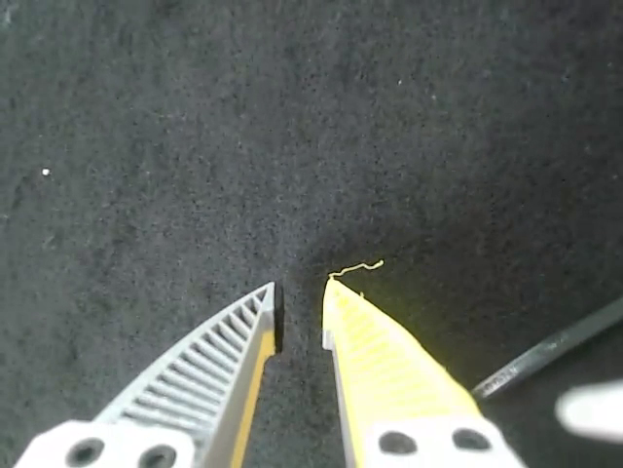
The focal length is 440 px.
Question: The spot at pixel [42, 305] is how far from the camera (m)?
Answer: about 0.151m

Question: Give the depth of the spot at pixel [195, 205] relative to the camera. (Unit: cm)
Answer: about 13.6cm

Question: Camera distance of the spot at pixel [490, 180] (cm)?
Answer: about 11.9cm

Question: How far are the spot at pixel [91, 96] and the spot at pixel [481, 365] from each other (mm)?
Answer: about 141mm

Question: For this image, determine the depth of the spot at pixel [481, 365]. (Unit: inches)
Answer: about 4.9in

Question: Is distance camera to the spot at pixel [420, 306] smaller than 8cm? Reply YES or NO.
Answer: NO

